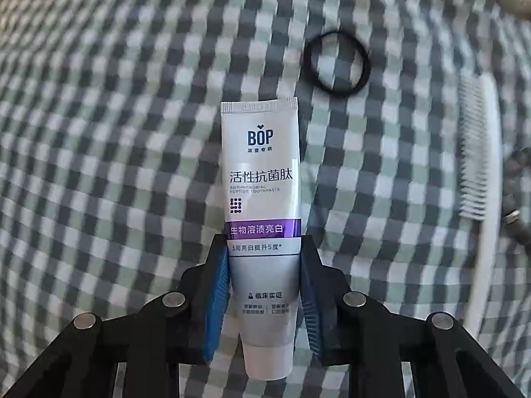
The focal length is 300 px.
How wide must the gripper open to fit around the toothpaste tube at column 263, row 195 in inches? ~1.2 inches
How far off is the toothpaste tube at column 263, row 195 from whoever took this picture in inches? ~4.6 inches
